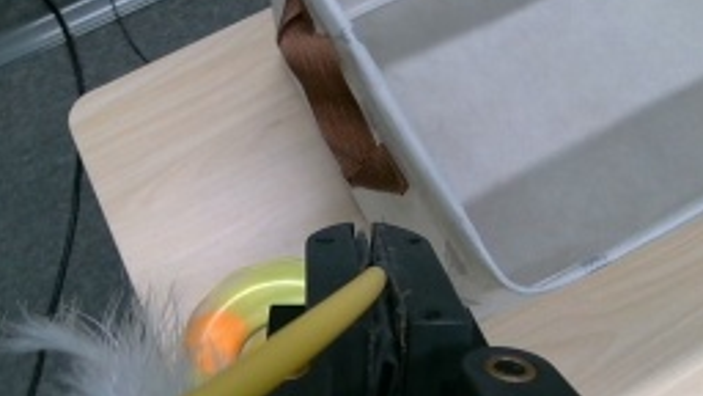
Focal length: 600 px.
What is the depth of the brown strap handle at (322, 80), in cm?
32.2
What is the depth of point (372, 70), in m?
0.275
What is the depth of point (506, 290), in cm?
24.7
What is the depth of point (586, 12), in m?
0.485
